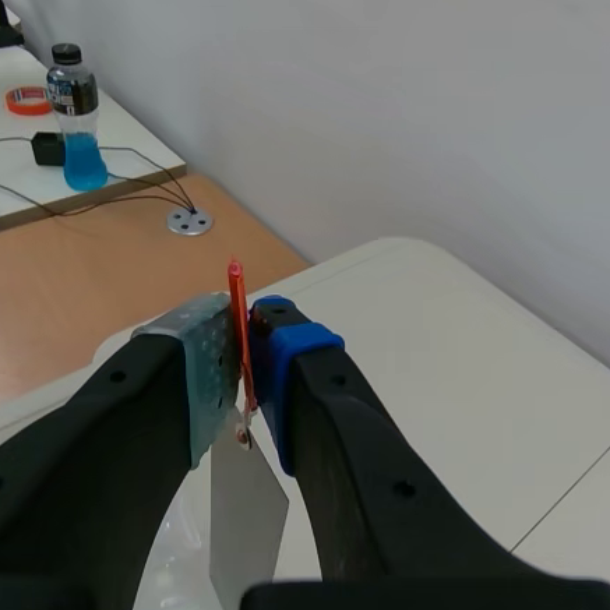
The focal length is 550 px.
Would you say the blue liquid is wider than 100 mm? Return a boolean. false
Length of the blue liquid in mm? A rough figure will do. 92
